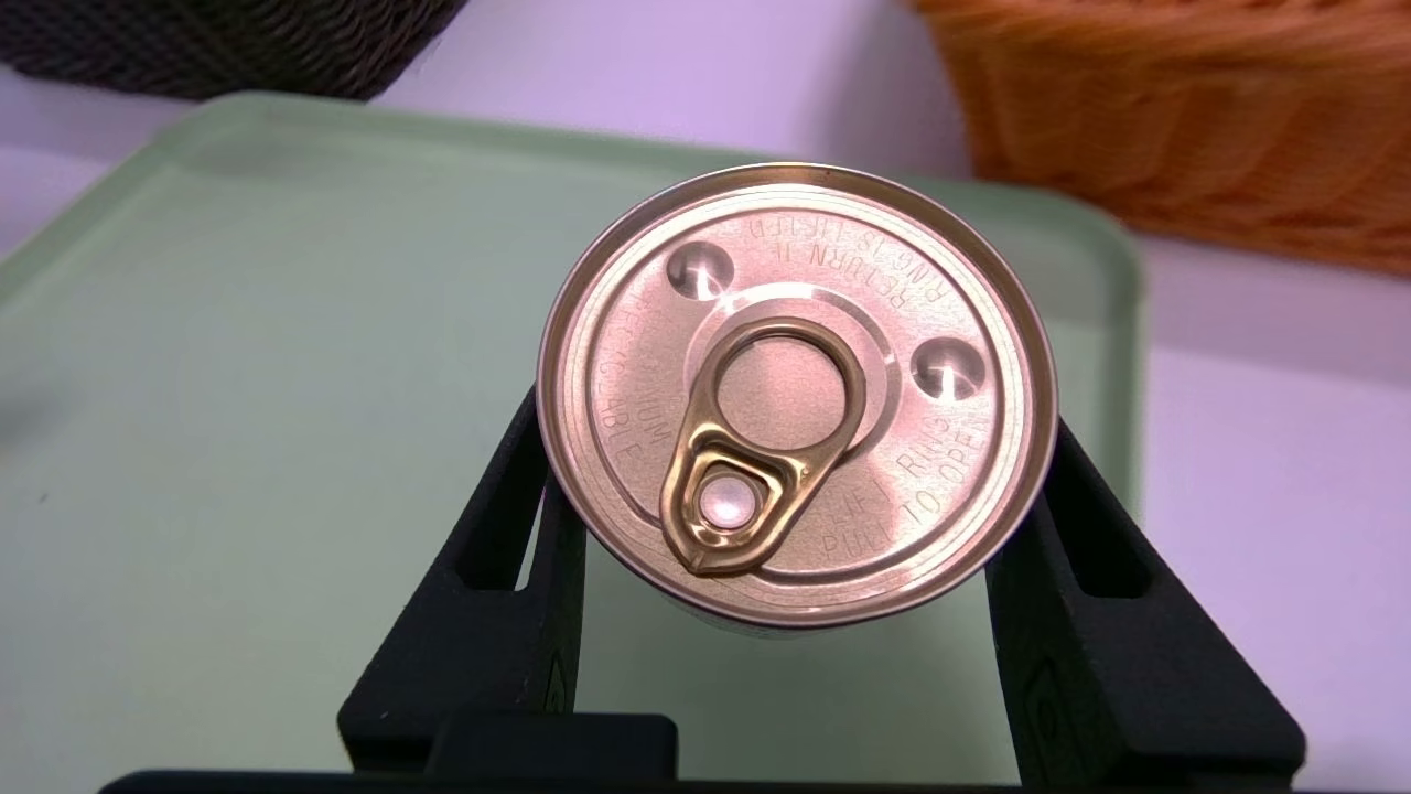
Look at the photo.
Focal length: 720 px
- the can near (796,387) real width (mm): 68
